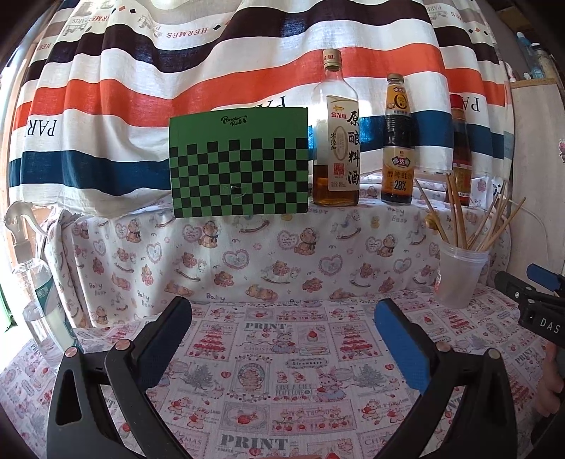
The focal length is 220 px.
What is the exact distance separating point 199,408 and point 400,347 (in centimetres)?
17.9

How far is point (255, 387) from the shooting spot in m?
0.172

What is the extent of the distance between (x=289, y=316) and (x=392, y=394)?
0.581 ft

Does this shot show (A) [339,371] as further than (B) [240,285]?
No

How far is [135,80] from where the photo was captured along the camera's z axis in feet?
0.773

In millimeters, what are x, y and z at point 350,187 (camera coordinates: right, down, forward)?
(101, -70, 301)

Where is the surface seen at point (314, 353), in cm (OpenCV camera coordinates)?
(3.8, 13.4, 21.8)

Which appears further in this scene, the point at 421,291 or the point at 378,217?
the point at 421,291

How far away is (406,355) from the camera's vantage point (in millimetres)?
68

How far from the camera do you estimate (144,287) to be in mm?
297

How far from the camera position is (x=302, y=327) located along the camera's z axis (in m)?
0.267

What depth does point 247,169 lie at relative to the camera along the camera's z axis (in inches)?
9.63

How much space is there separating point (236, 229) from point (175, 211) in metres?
0.085

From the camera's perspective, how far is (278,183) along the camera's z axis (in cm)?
25.2

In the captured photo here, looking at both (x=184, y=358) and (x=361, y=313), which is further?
(x=361, y=313)

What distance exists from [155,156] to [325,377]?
1.269 ft

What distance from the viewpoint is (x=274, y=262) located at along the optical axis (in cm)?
29.5
